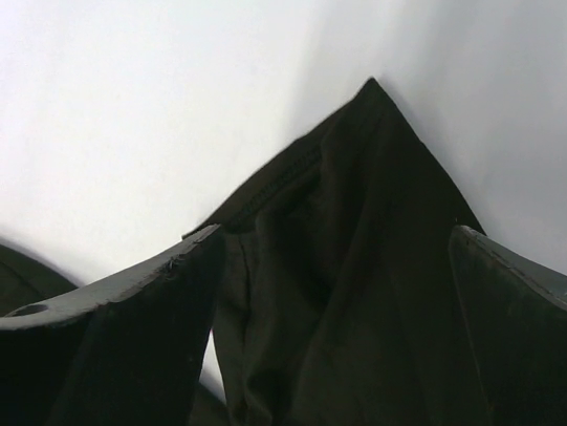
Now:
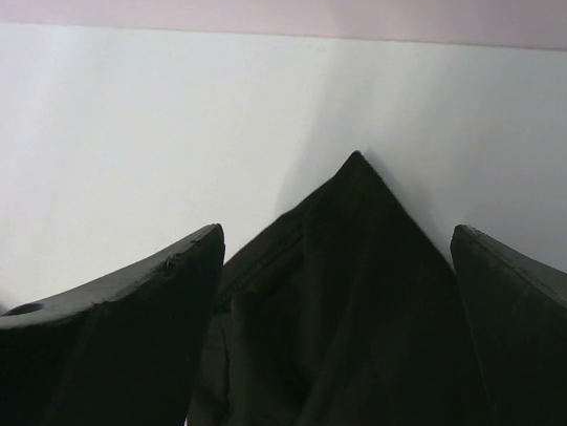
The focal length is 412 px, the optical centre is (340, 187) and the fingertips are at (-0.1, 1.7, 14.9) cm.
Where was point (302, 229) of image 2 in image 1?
[319, 151]
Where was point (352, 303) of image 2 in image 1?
[369, 218]
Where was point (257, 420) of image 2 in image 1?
[284, 316]
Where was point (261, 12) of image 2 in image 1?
out of view
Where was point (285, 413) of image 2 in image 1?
[309, 313]
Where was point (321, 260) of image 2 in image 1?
[339, 180]
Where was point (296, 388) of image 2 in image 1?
[316, 292]
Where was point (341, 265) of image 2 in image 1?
[358, 185]
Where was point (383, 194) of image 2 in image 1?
[398, 119]
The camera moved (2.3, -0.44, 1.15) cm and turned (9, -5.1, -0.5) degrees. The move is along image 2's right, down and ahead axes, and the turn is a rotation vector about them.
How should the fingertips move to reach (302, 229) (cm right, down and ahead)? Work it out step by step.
In image 1: (319, 151)
Lens distortion: small
Corrected for the turn = (319, 151) rotated by (-9, 5.1, 0.5) degrees = (356, 216)
Disparity in x = 356 - 302 = 54 px
Pixels from centre = 356 - 340 = 16 px
Depth = (focal length · move right - pixels from centre · move ahead) / disparity = (412 · 2.3 - 16 · 1.15) / 54 = (947.6 - 18.4) / 54 = 929.2 / 54 = 17.2 cm
Right of the camera = (x - centre x) · depth / focal length = (302 - 340) · 17.2 / 412 = -1.6 cm
Down from the camera = (y - centre y) · depth / focal length = (229 - 187) · 17.2 / 412 = 1.8 cm
Offset = (right, down, depth) - fingertips = (-1.6, 1.8, 17.2) - (-0.1, 1.7, 14.9) = (-1.5, 0.1, 2.3) cm
Between the fingers? maybe
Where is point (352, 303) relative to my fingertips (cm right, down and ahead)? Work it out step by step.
In image 1: (369, 218)
Lens distortion: small
Corrected for the turn = (369, 218) rotated by (-9, 5.1, 0.5) degrees = (407, 286)
Disparity in x = 407 - 352 = 55 px
Pixels from centre = 407 - 340 = 67 px
Depth = (focal length · move right - pixels from centre · move ahead) / disparity = (412 · 2.3 - 67 · 1.15) / 55 = (947.6 - 77.05) / 55 = 870.55 / 55 = 15.8 cm
Right of the camera = (x - centre x) · depth / focal length = (352 - 340) · 15.8 / 412 = 0.5 cm
Down from the camera = (y - centre y) · depth / focal length = (303 - 187) · 15.8 / 412 = 4.4 cm
Offset = (right, down, depth) - fingertips = (0.5, 4.4, 15.8) - (-0.1, 1.7, 14.9) = (0.6, 2.7, 0.9) cm
Between the fingers? no
